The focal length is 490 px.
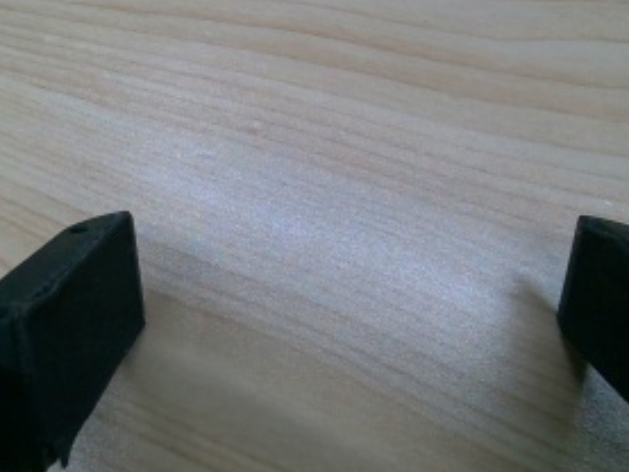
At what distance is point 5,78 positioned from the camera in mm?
126

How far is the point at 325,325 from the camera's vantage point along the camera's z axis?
0.333 ft

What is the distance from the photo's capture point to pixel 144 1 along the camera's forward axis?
0.457 ft

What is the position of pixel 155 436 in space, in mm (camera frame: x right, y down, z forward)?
(-30, 37, 92)

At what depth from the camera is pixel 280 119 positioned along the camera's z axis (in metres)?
0.123

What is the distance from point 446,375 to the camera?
0.322ft

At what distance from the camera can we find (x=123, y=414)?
93mm

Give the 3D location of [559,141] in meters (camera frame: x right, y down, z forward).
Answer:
(0.061, -0.023, 0.122)

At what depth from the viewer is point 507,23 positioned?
0.139m

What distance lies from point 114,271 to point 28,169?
5.3cm

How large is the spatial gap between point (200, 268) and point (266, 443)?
0.038 m

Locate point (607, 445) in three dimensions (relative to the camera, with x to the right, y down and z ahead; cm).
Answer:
(5.5, 3.9, 9.4)

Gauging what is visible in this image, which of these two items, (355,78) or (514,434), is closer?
(514,434)

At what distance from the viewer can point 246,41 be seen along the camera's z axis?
13.3 cm

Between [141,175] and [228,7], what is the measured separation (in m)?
0.059

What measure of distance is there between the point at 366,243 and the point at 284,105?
0.140ft

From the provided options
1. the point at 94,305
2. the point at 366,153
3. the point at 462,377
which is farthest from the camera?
the point at 366,153

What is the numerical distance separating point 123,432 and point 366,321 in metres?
0.051

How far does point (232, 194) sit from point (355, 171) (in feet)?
0.096

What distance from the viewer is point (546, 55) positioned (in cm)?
13.4

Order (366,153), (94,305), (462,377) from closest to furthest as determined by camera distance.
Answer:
(94,305), (462,377), (366,153)

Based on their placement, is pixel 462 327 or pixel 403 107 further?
pixel 403 107

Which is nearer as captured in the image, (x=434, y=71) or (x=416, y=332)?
(x=416, y=332)
